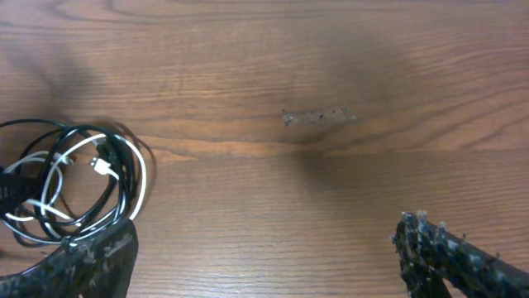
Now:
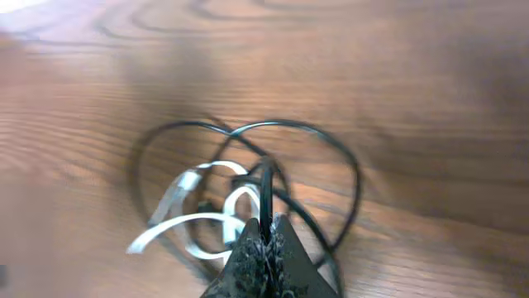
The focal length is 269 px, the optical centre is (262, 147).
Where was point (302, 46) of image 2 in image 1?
[144, 43]
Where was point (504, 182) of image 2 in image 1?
[256, 118]
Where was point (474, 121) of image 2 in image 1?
[244, 86]
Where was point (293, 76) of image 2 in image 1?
[137, 64]
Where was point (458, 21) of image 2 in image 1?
[239, 28]
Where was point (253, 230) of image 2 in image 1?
on the gripper
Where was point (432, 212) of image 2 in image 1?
[222, 140]
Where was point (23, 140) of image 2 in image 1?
out of view
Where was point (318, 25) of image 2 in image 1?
[156, 28]
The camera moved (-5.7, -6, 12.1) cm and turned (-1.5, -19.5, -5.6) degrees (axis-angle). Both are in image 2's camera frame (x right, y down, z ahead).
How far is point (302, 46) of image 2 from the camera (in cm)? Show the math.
Match in image 1: (144, 43)
Lens distortion: small
With the camera's turn undone = (144, 43) rotated by (1.5, 19.5, 5.6) degrees = (252, 37)
Shift in x = 252 - 302 = -50 px
Pixels from centre = 252 - 262 = -10 px
Depth = (focal length × move right - pixels from centre × move ahead) / shift = (269 × (-5.7) - (-10) × 12.1) / (-50) = (-1533.3 - (-121)) / (-50) = -1412.3 / (-50) = 28.2 cm
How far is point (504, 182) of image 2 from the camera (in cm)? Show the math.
Match in image 1: (256, 118)
Lens distortion: small
With the camera's turn undone = (256, 118) rotated by (1.5, 19.5, 5.6) degrees = (354, 113)
Shift in x = 354 - 504 = -150 px
Pixels from centre = 354 - 262 = 92 px
Depth = (focal length × move right - pixels from centre × move ahead) / shift = (269 × (-5.7) - 92 × 12.1) / (-150) = (-1533.3 - 1113.2) / (-150) = -2646.5 / (-150) = 17.6 cm
